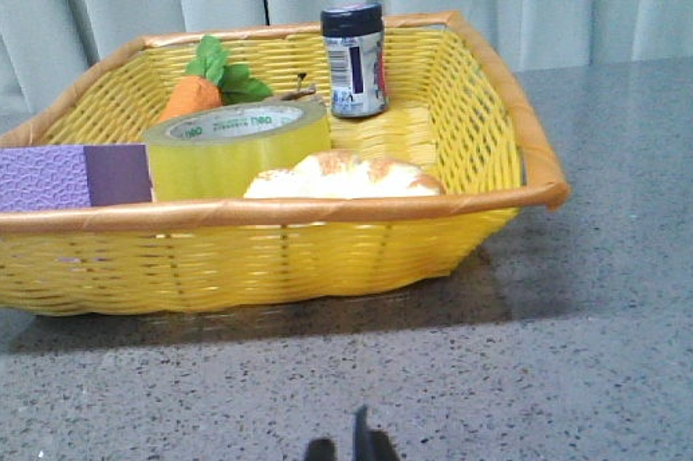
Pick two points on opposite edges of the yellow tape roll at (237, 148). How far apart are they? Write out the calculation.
Real size: about 10.0 cm
Opposite edges: (151, 168), (328, 131)
Size in pixels = sqrt((328 - 151)^2 + (168 - 131)^2) = 181 px
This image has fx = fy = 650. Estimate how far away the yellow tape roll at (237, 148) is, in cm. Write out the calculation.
Distance from the camera = focal length * real size / size in pixels = 650 * 10.0 / 181 = 35.9 cm
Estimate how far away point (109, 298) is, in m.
0.306
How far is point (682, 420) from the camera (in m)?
0.219
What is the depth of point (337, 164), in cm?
30.2
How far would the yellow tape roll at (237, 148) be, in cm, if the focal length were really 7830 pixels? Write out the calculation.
Distance from the camera = focal length * real size / size in pixels = 7830 * 10.0 / 181 = 432.6 cm
